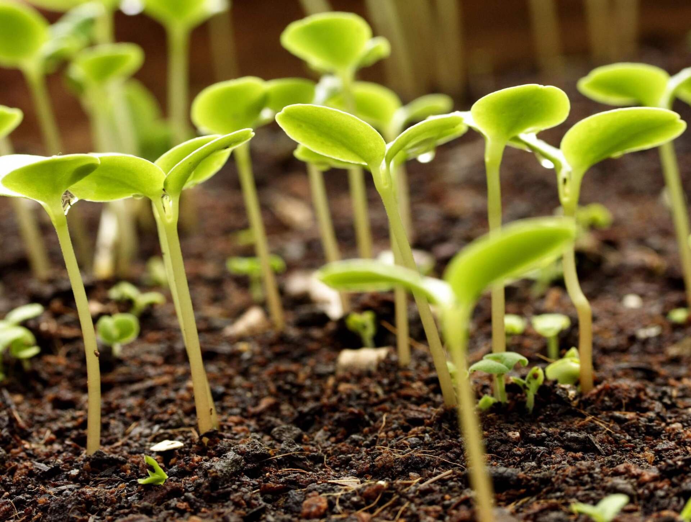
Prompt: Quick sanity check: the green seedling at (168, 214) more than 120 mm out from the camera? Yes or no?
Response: yes

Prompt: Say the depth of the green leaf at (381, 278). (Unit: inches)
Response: around 4.9 in

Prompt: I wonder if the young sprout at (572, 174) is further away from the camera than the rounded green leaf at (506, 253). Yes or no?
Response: yes

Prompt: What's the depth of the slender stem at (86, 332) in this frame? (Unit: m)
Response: around 0.159 m

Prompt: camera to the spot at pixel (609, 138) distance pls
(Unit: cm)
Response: around 15.4 cm

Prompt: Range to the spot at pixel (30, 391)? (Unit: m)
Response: around 0.193 m

